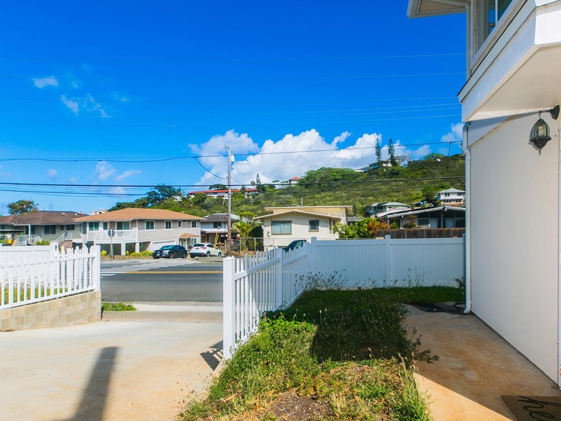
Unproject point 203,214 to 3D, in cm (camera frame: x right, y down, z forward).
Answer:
(-1244, 62, 6616)

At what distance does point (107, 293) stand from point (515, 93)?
1444cm

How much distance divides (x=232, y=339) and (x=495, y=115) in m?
3.53

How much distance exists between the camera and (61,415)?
11.2ft

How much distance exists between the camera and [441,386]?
3492mm

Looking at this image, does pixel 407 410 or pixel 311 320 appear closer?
pixel 407 410

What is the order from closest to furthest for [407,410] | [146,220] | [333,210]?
[407,410] < [333,210] < [146,220]

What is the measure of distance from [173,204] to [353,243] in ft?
211

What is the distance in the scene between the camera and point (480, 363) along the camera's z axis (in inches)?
159

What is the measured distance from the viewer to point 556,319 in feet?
11.1

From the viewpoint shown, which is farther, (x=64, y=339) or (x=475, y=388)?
(x=64, y=339)

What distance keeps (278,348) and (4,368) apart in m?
3.01

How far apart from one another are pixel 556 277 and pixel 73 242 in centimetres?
4682

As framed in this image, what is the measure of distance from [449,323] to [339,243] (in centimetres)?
457

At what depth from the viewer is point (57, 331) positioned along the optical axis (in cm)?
716

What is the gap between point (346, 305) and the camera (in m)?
6.51

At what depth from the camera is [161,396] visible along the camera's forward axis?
3800 millimetres

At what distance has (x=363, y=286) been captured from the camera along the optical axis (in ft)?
33.1

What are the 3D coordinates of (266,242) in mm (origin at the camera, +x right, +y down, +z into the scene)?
(-1129, 2690, 34221)

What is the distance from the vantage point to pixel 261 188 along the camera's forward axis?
7544 centimetres

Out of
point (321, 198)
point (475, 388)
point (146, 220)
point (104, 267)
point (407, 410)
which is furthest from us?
point (321, 198)

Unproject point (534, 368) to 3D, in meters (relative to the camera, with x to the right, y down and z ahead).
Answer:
(2.50, 1.56, 3.81)

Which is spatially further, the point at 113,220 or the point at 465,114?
the point at 113,220
